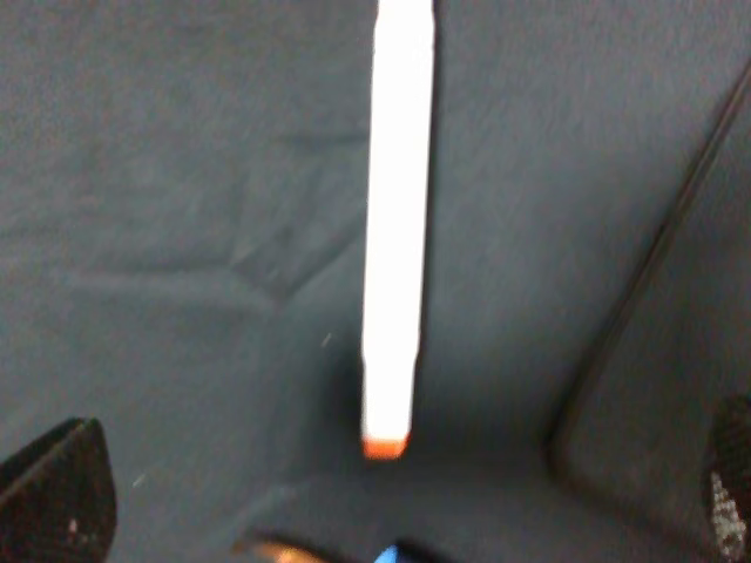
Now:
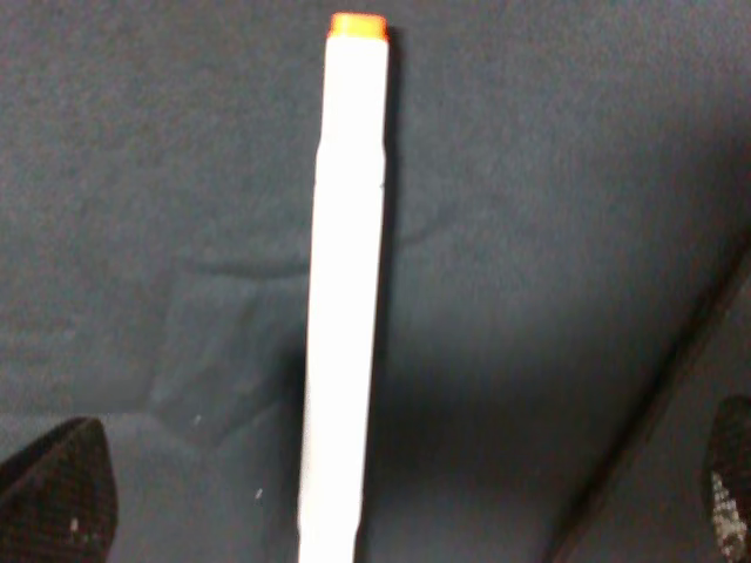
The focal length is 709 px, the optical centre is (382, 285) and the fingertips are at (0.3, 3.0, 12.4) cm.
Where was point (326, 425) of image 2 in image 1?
[388, 264]
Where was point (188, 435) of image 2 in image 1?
[265, 289]
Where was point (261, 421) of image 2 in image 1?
[328, 273]
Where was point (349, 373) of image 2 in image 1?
[407, 217]
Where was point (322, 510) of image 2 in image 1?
[385, 342]
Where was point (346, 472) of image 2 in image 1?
[405, 306]
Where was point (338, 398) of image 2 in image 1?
[398, 239]
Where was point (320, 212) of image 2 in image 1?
[378, 77]
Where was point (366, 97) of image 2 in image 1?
out of view
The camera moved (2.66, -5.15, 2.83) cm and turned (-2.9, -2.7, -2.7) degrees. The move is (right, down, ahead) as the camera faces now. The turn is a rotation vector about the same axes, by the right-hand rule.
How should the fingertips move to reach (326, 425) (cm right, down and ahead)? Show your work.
In image 1: (388, 264)
Lens distortion: small
With the camera's turn undone = (388, 264) rotated by (2.9, 2.7, 2.7) degrees = (423, 229)
Shift in y = 229 − 425 = -196 px
Pixels from centre = 229 − 285 = -56 px
Depth = (focal length × move down − pixels from centre × move ahead) ÷ shift = (709 × (-5.15) − (-56) × 2.83) ÷ (-196) = (-3651.35 − (-158.48)) ÷ (-196) = -3492.87 ÷ (-196) = 17.8 cm
Right of the camera = (x − centre x) × depth ÷ focal length = (326 − 382) × 17.8 ÷ 709 = -1.4 cm
Down from the camera = (y − centre y) × depth ÷ focal length = (425 − 285) × 17.8 ÷ 709 = 3.5 cm
From the fingertips = (right, down, depth) − fingertips = (-1.4, 3.5, 17.8) − (0.3, 3.0, 12.4) = (-1.7, 0.5, 5.4) cm
Between the fingers? no
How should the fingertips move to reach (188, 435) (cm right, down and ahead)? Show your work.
In image 1: (265, 289)
Lens distortion: small
With the camera's turn undone = (265, 289) rotated by (2.9, 2.7, 2.7) degrees = (300, 248)
Shift in y = 248 − 435 = -187 px
Pixels from centre = 248 − 285 = -37 px
Depth = (focal length × move down − pixels from centre × move ahead) ÷ shift = (709 × (-5.15) − (-37) × 2.83) ÷ (-187) = (-3651.35 − (-104.71)) ÷ (-187) = -3546.64 ÷ (-187) = 19.0 cm
Right of the camera = (x − centre x) × depth ÷ focal length = (188 − 382) × 19.0 ÷ 709 = -5.2 cm
Down from the camera = (y − centre y) × depth ÷ focal length = (435 − 285) × 19.0 ÷ 709 = 4.0 cm
From the fingertips = (right, down, depth) − fingertips = (-5.2, 4.0, 19.0) − (0.3, 3.0, 12.4) = (-5.5, 1.0, 6.6) cm
Between the fingers? no
